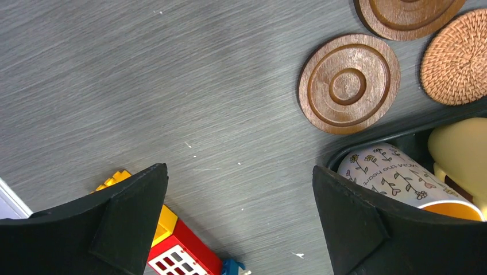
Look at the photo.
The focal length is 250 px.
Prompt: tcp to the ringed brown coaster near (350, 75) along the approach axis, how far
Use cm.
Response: 14.3 cm

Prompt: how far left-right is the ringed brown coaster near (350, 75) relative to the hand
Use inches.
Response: right 4.7 in

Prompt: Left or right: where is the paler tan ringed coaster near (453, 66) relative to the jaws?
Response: right

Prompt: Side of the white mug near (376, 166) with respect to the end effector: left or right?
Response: right

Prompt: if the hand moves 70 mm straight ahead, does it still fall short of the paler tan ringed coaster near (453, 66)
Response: yes

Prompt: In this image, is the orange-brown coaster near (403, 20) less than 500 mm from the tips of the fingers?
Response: yes

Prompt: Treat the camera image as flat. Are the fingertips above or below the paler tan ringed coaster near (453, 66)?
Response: below

